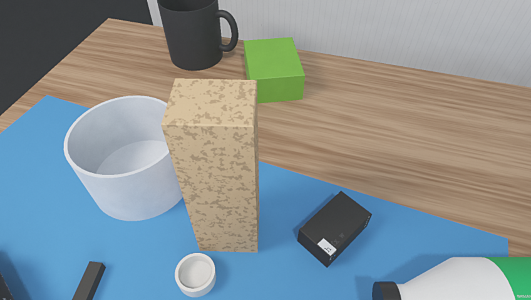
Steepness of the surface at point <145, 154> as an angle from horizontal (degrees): 0 degrees
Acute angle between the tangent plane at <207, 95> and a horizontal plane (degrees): 0 degrees
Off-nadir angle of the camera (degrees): 41 degrees
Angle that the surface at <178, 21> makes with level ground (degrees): 90 degrees
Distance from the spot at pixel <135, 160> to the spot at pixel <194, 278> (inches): 6 in
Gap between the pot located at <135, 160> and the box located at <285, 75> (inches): 4 in
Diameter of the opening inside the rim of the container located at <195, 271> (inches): 1 in
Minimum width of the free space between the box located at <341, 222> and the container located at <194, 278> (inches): 3 in
